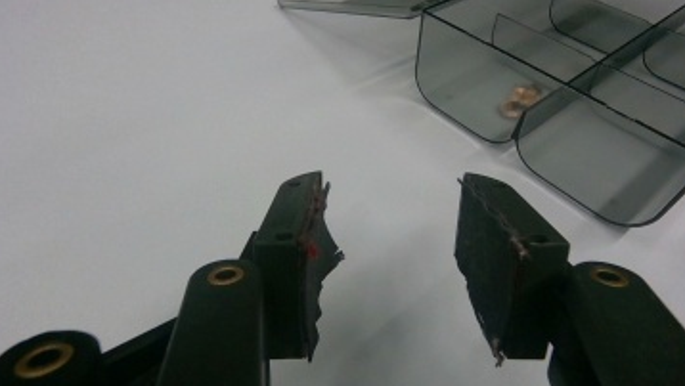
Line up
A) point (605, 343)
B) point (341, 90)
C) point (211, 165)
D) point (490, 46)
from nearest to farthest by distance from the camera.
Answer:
point (605, 343)
point (490, 46)
point (211, 165)
point (341, 90)

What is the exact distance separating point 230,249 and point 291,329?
0.267 feet

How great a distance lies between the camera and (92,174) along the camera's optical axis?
0.581ft

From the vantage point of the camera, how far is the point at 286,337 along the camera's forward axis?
0.258ft

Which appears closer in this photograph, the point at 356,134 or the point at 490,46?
the point at 490,46

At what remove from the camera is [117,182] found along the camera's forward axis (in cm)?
17.5

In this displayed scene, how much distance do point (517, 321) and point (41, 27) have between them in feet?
1.020

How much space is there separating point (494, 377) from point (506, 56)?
4.51 inches

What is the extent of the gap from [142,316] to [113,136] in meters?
0.096

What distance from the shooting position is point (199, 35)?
0.831ft

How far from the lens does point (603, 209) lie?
0.514ft

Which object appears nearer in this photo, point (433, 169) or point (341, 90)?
point (433, 169)

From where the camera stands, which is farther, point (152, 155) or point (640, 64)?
point (640, 64)

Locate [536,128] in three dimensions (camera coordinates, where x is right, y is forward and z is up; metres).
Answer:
(0.078, 0.163, 0.026)

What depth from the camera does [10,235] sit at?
157 mm

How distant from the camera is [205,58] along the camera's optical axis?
0.776 ft

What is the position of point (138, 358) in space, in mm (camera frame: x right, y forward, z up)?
(-32, 65, -26)

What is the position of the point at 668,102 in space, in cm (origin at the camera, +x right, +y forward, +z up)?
(16.8, 20.8, 4.7)

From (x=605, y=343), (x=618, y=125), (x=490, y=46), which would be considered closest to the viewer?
(x=605, y=343)

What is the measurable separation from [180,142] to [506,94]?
5.64 inches

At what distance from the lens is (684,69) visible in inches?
8.92

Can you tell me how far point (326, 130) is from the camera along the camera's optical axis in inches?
7.72

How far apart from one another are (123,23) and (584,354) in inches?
11.65
